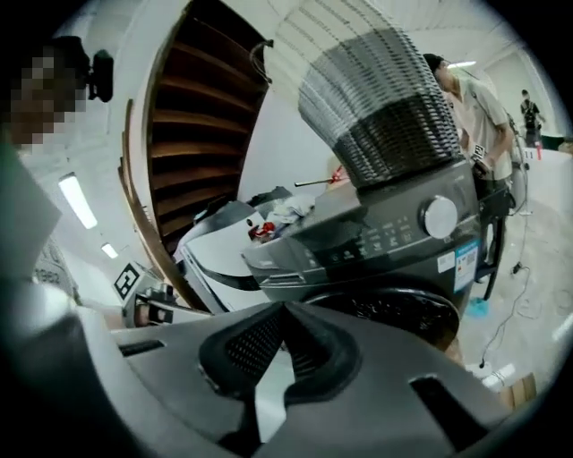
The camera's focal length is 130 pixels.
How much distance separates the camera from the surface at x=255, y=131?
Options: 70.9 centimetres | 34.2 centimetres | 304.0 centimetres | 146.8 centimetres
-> 146.8 centimetres
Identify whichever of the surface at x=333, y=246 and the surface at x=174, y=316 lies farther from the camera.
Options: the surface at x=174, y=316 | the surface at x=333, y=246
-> the surface at x=333, y=246
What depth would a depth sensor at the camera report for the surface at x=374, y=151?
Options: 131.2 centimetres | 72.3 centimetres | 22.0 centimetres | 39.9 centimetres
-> 22.0 centimetres
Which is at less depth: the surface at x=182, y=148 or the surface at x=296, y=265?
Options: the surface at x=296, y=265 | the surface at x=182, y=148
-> the surface at x=296, y=265
